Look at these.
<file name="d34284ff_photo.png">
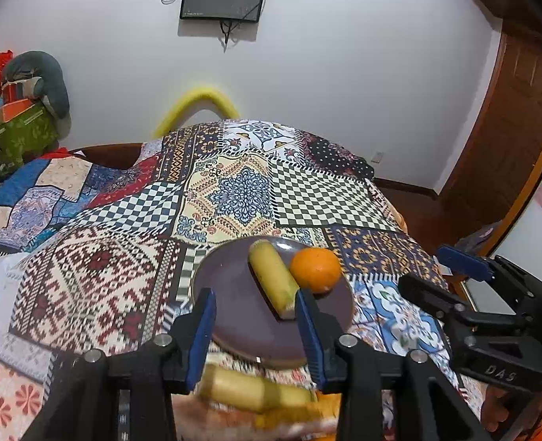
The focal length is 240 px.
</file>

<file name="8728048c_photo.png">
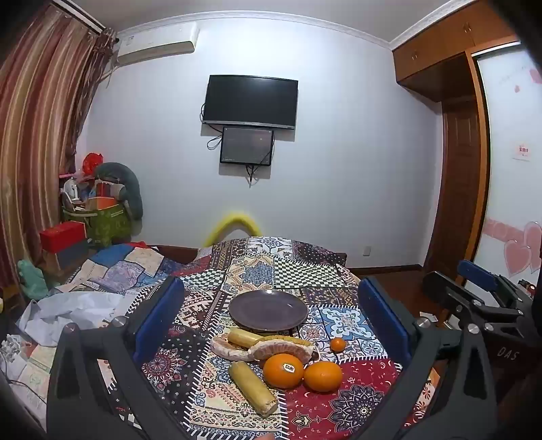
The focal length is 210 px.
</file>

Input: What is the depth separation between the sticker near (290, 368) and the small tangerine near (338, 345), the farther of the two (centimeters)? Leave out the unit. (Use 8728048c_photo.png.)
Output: 8.7
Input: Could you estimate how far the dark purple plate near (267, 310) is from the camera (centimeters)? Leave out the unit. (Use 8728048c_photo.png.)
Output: 49.2
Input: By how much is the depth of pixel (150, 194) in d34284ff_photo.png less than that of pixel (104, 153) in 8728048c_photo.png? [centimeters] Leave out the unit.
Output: 101.6
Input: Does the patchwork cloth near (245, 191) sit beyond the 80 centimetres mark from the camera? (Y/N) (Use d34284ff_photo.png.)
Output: N.
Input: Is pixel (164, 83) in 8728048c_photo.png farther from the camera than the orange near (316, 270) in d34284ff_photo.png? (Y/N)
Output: Y.
